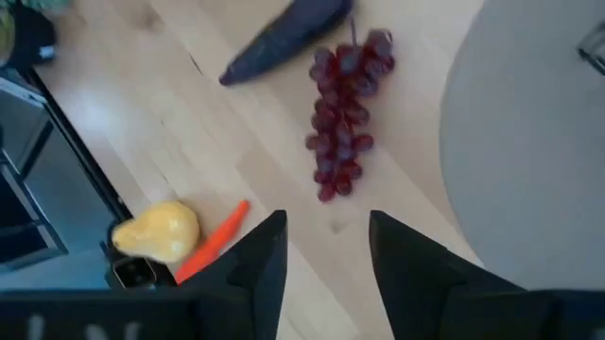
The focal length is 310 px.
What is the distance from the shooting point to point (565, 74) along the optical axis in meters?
0.224

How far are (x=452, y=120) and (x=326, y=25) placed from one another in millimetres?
136

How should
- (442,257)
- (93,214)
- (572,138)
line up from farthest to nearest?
(93,214) → (572,138) → (442,257)

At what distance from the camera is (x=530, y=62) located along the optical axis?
0.759ft

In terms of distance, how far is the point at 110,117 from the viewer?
428 millimetres

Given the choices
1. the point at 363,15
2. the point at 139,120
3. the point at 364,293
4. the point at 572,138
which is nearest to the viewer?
the point at 572,138

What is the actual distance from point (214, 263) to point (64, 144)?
533 mm

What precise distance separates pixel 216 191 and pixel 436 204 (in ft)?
0.795

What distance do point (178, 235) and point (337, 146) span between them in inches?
8.32

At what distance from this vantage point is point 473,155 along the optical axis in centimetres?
25.4

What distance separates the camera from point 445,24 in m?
0.253

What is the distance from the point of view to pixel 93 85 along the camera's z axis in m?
0.432

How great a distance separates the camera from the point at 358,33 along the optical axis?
0.282 m

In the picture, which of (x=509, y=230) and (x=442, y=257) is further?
(x=509, y=230)

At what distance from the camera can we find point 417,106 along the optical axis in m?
0.269

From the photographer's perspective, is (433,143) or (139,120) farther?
(139,120)

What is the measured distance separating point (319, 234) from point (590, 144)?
0.765ft

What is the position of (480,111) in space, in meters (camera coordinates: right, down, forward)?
(0.146, -0.047, 0.248)

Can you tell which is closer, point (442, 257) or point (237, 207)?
point (442, 257)

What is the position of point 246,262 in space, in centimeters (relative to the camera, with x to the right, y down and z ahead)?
(-1.2, 2.0, 6.6)

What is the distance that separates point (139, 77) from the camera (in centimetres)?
39.7

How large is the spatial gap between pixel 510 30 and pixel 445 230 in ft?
0.553

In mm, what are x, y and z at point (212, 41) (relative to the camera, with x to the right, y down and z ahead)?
(-100, -145, 346)
